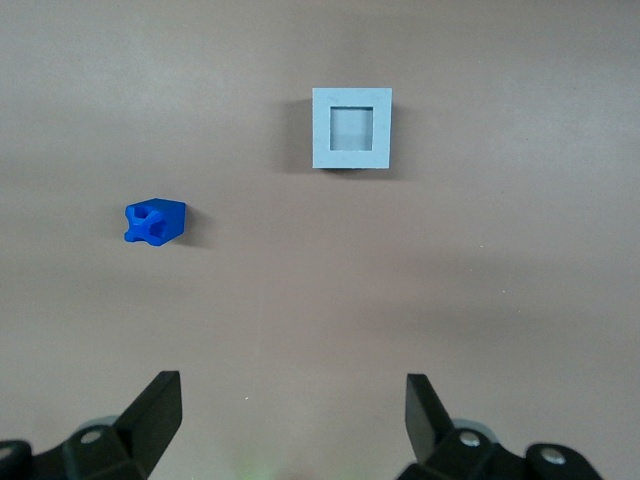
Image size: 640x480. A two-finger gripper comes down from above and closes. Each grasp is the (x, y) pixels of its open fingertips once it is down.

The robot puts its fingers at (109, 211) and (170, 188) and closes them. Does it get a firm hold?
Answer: No

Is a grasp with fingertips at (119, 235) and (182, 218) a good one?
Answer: Yes

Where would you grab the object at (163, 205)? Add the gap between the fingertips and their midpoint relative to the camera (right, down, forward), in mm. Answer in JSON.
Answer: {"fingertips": [[141, 249], [160, 196]], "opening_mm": 75, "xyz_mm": [-222, -22, 489]}

